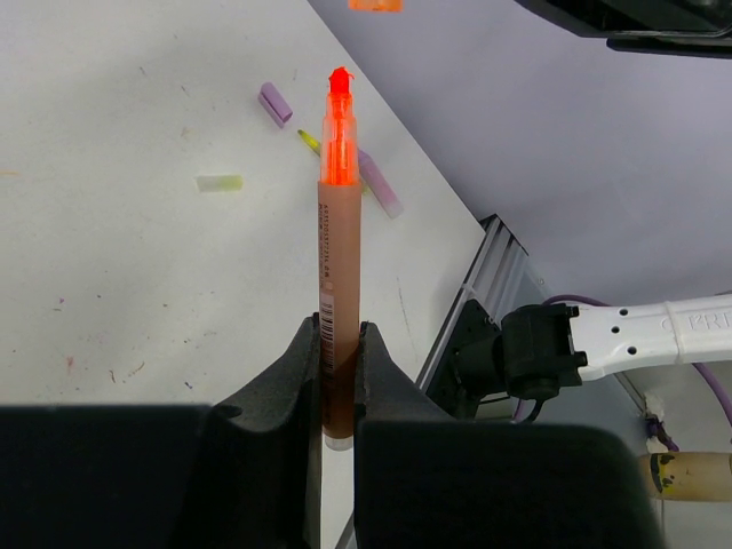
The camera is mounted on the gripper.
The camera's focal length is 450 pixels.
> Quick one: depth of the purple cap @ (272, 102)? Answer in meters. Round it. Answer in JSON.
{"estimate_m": 0.46}
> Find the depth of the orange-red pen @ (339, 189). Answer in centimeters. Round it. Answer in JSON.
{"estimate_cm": 11}
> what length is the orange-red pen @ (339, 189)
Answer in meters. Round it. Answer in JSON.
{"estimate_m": 0.10}
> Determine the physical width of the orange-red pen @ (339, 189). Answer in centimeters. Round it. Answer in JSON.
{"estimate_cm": 1}
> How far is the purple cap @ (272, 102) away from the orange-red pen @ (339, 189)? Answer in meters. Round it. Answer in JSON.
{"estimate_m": 0.40}
